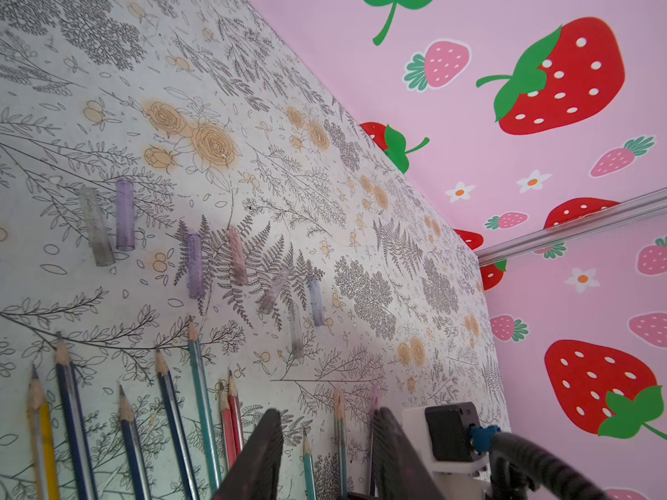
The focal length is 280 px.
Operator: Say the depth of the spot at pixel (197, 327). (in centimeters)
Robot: 19.8 centimeters
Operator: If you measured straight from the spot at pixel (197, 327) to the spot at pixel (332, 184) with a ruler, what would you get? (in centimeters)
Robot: 24.3 centimeters
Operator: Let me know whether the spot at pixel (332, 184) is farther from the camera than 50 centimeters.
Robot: no
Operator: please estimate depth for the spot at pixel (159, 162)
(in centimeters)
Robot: 21.6 centimeters
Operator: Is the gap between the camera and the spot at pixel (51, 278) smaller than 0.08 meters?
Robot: no
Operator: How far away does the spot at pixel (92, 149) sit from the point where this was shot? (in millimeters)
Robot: 187 millimeters
